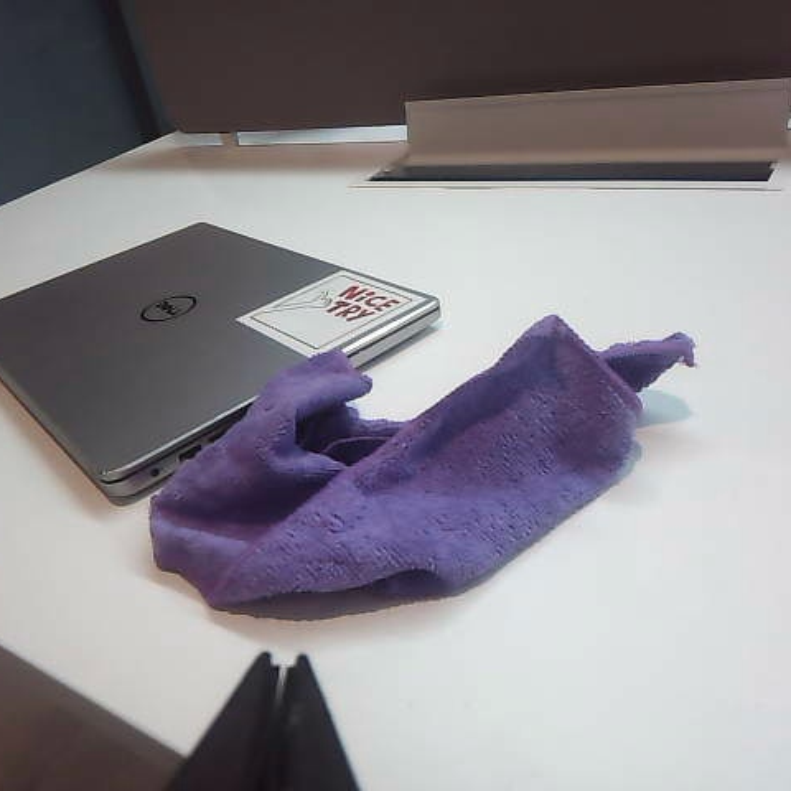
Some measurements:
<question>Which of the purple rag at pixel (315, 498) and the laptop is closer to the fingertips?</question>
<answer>the purple rag</answer>
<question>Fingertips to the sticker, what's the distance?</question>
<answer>~0.391 metres</answer>
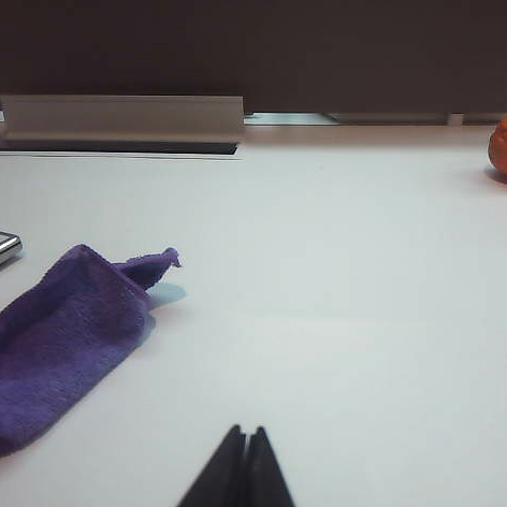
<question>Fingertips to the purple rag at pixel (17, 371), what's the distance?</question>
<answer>~0.253 metres</answer>
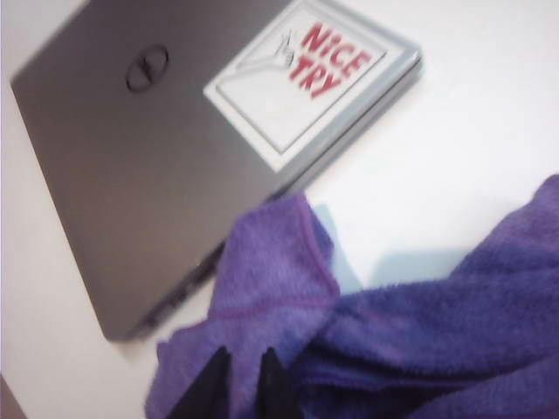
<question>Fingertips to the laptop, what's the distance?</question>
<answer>~0.203 metres</answer>
